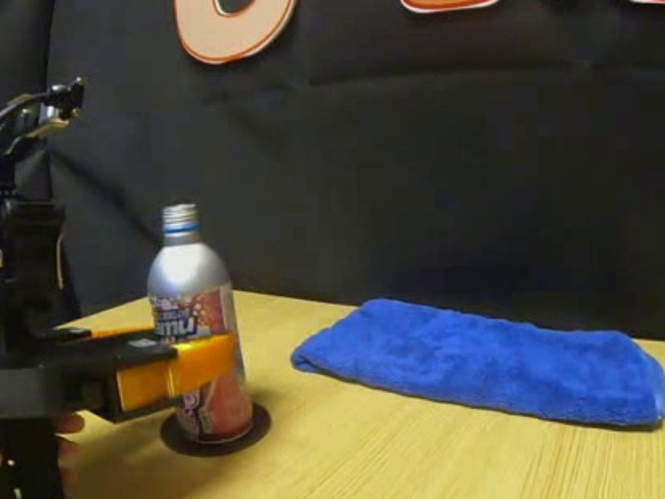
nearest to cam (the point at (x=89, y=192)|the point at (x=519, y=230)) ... The point at (x=519, y=230).
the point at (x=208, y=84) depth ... 69.4 cm.
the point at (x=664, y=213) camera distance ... 40.0 cm.
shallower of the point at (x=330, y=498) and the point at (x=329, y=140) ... The point at (x=330, y=498).
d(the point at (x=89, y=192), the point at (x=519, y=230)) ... 79.1 cm.
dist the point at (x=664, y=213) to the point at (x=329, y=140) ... 38.1 cm.
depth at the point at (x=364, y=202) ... 59.8 cm.
